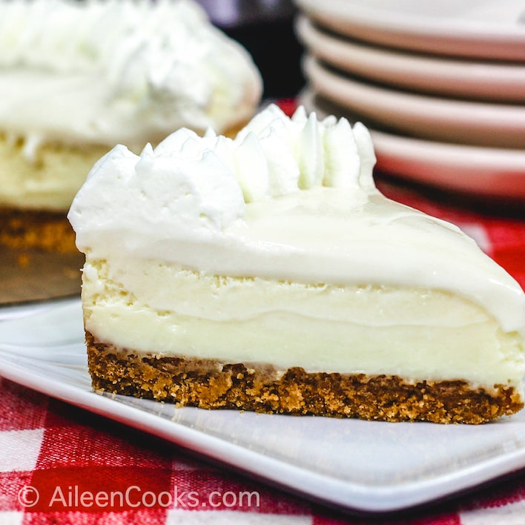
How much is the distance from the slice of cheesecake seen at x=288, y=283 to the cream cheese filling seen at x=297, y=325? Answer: approx 0.009 meters
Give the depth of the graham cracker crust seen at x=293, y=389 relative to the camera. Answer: 0.301 meters.
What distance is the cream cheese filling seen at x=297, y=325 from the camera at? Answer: 0.300 meters.
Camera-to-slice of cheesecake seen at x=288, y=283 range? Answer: Close to 0.298 meters.
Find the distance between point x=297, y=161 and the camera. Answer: Roughly 0.325 meters from the viewpoint.
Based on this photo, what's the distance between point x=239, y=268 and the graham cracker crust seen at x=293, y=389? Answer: approx 0.027 meters
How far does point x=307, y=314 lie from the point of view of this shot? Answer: That's 0.299 meters.
